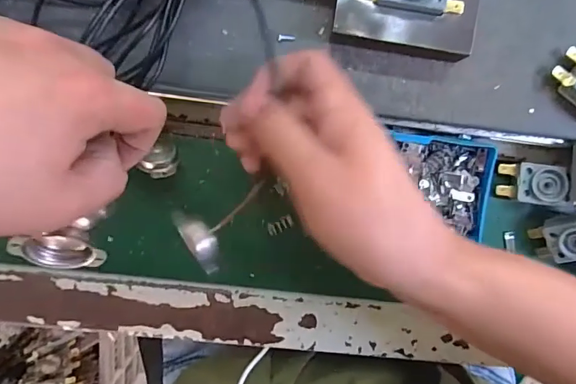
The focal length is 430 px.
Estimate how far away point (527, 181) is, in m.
0.287
